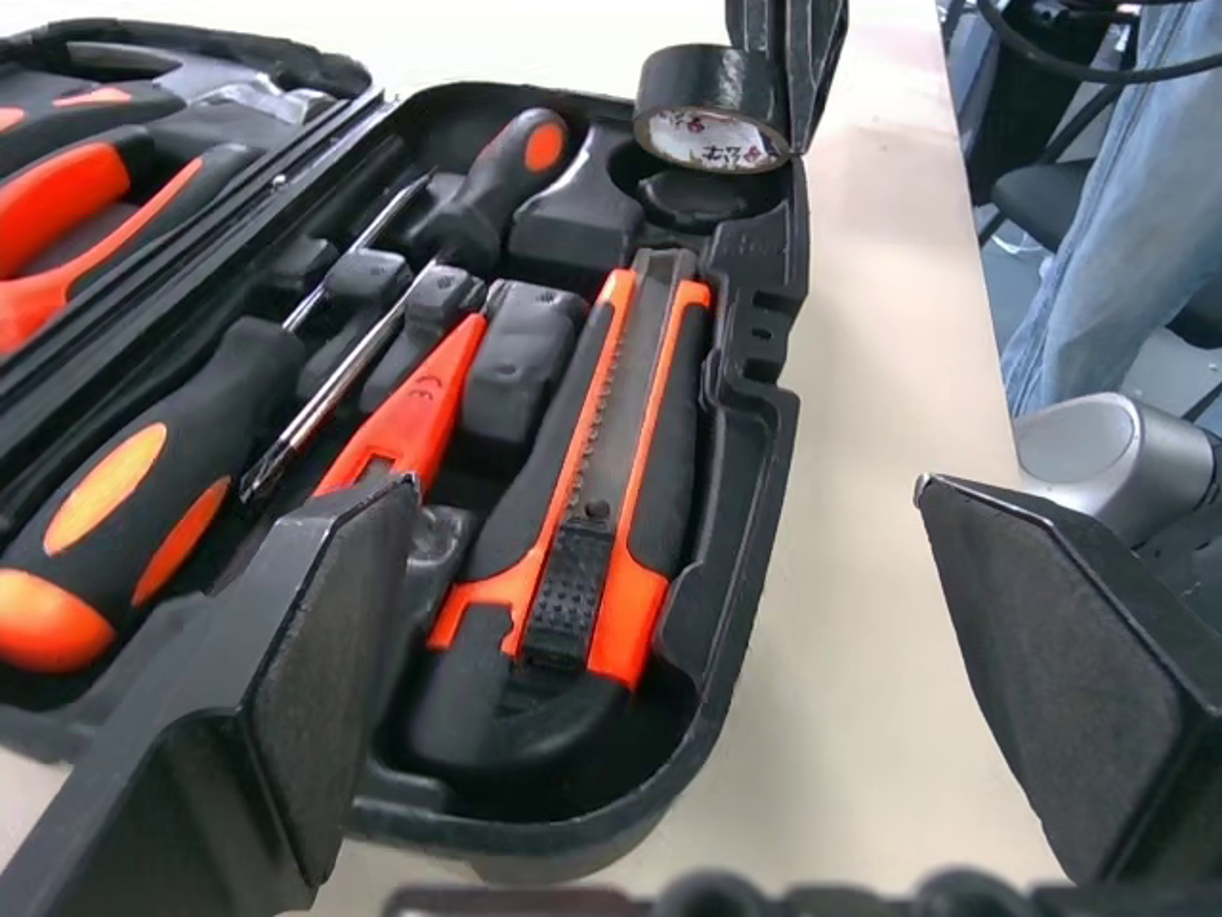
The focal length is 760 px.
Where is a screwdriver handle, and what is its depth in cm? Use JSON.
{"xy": [128, 516], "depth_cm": 13.5}
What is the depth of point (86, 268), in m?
0.18
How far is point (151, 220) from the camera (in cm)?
19.2
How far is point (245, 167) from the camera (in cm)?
21.9
